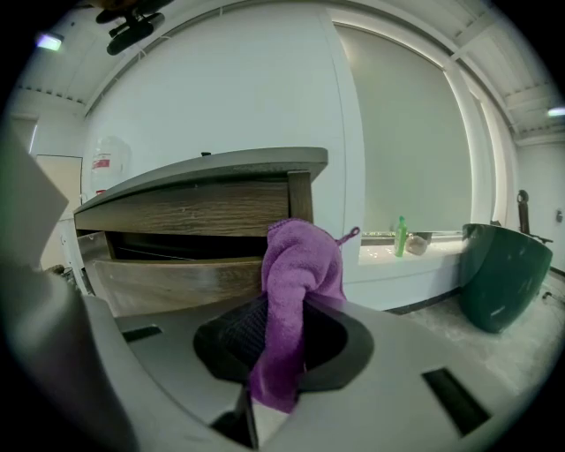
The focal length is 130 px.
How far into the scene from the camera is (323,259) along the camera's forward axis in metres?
0.099

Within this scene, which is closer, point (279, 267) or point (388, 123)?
point (279, 267)

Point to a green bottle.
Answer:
[401, 236]

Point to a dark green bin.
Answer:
(503,274)

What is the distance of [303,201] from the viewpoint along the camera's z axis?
10.7 cm

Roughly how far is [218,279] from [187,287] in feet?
0.141

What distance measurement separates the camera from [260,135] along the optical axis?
54.8 centimetres

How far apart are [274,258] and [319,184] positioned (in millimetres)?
541

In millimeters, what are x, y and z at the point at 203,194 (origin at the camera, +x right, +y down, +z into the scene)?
(-76, -30, 114)

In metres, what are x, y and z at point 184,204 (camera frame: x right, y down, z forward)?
(-0.100, -0.022, 0.116)

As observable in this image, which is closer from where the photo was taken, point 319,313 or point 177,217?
point 319,313

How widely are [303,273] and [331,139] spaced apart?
2.136 ft

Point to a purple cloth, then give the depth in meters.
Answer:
(296, 274), 0.095 meters

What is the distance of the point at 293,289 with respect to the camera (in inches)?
3.62

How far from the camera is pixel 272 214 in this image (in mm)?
113

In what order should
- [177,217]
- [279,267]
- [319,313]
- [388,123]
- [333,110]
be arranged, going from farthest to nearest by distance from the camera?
1. [388,123]
2. [333,110]
3. [177,217]
4. [279,267]
5. [319,313]

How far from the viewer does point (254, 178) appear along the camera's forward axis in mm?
110

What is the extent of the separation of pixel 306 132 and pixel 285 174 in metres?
0.587

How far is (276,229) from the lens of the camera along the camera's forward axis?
0.380ft

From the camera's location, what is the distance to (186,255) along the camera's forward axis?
132mm
